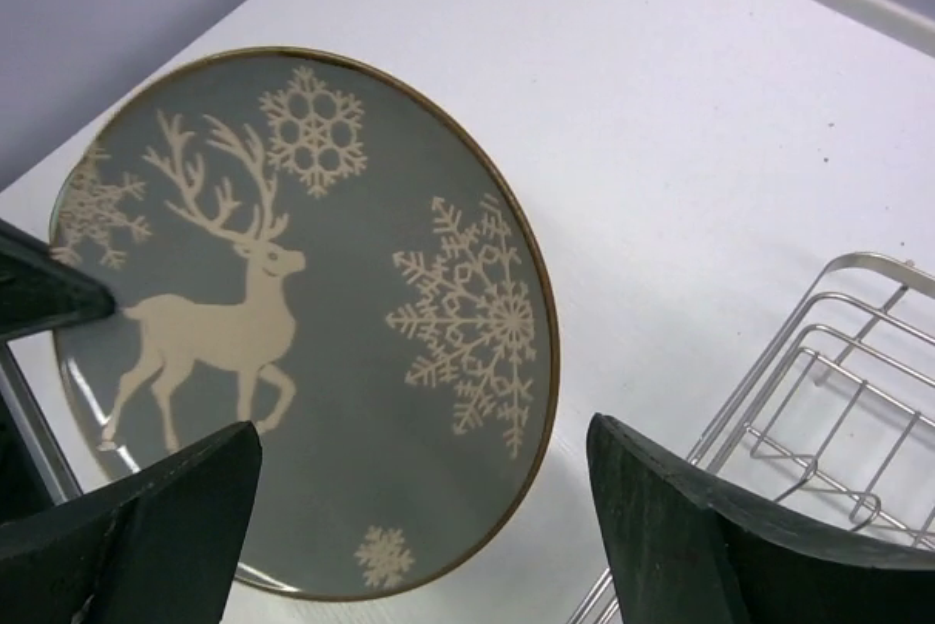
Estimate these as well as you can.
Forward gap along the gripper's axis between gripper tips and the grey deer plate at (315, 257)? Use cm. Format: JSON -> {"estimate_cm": 8.1}
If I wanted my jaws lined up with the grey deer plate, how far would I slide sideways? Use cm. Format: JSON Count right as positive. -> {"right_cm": -3.9}
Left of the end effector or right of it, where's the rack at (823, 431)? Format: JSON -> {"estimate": "right"}
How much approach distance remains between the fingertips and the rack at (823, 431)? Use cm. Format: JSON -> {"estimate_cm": 11.6}
